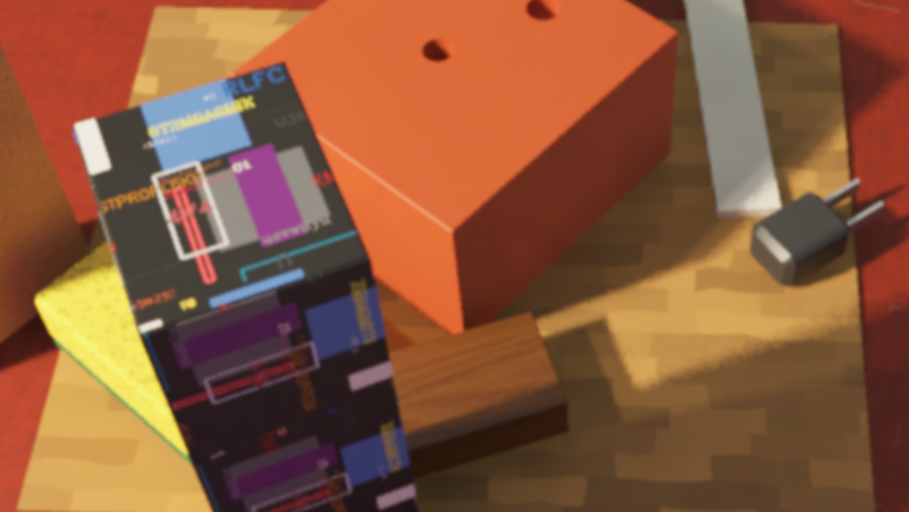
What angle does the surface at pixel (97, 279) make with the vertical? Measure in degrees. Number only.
90
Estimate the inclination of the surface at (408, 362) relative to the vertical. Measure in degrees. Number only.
90
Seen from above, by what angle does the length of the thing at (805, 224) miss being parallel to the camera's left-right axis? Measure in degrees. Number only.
33
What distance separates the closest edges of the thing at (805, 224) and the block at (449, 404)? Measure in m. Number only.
0.084
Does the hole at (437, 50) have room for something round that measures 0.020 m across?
no
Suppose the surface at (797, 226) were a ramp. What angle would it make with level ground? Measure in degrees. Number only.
0
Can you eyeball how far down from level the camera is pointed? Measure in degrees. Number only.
54
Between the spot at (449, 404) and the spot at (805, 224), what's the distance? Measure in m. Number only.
0.140
